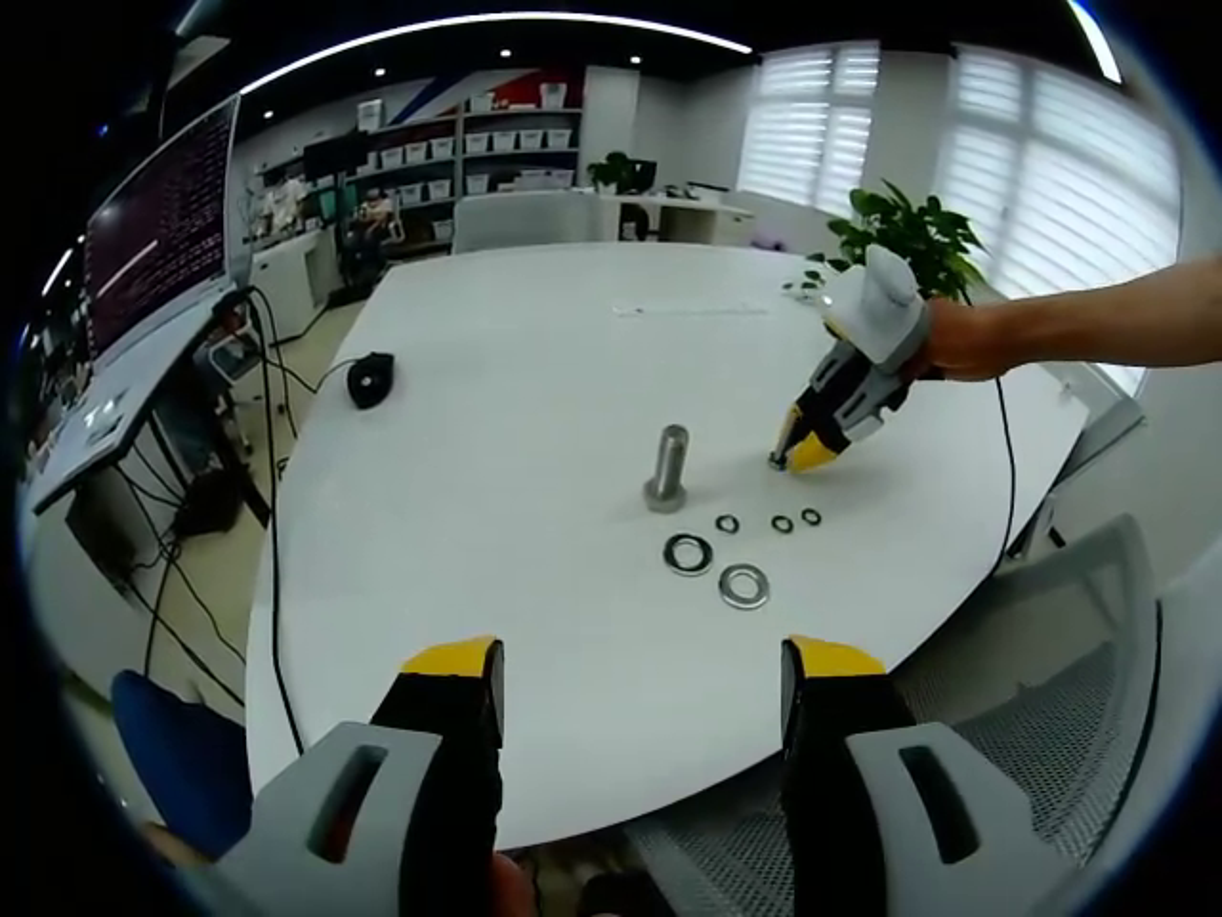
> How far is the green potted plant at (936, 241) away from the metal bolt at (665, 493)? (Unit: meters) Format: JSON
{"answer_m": 0.981}
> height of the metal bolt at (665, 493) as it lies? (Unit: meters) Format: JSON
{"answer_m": 0.066}
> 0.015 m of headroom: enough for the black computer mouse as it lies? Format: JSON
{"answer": false}
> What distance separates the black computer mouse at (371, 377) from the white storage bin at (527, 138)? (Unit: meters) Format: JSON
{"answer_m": 3.570}
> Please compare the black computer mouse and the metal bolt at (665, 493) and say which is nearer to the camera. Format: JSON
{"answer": "metal bolt"}
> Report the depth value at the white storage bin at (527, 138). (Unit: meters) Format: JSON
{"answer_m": 2.563}
